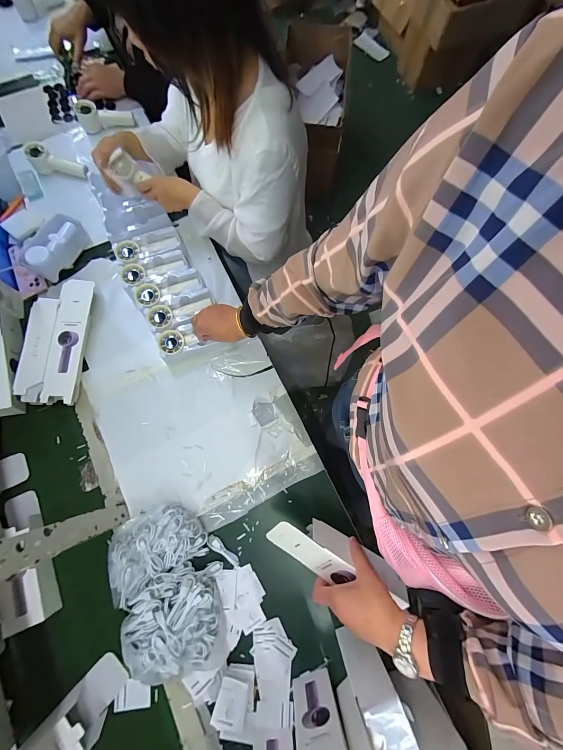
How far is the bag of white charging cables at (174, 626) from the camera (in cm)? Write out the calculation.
Edges: (174, 569), (173, 677)
True size ~ 19.6 cm
Apparent size = sqrt((174 - 173)**2 + (677 - 569)**2) = 108 px
Focal length ~ 300 px
Depth = focal length * true size / apparent size = 300 * 19.6 / 108 = 54.4 cm
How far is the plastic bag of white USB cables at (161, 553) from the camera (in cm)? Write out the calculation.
Edges: (109, 587), (199, 520)
True size ~ 21.6 cm
Apparent size = sqrt((199 - 109)**2 + (587 - 520)**2) = 112 px
Depth = focal length * true size / apparent size = 300 * 21.6 / 112 = 57.9 cm
